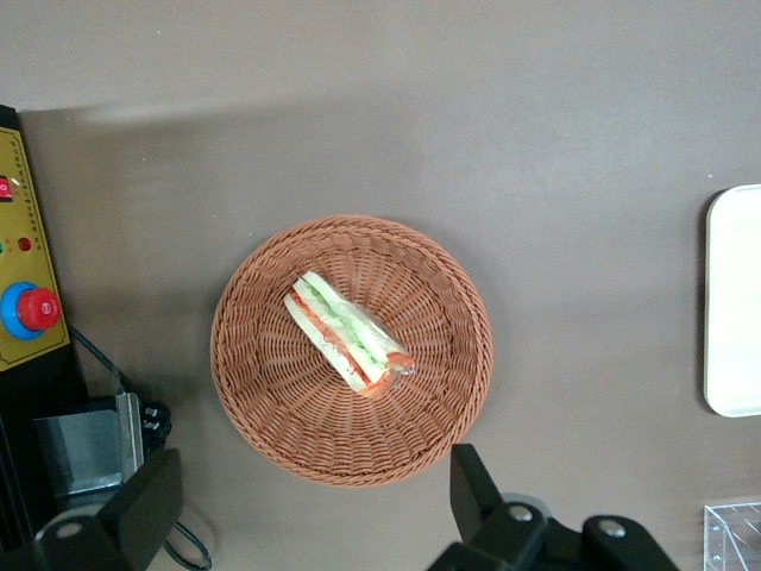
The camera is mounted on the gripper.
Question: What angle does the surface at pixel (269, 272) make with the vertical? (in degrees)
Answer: 29

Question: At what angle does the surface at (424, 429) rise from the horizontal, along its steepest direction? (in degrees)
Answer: 55

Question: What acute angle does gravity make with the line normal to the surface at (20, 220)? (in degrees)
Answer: 85

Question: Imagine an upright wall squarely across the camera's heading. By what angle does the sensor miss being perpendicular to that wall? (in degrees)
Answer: 9

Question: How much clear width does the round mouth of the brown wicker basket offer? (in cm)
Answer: 27

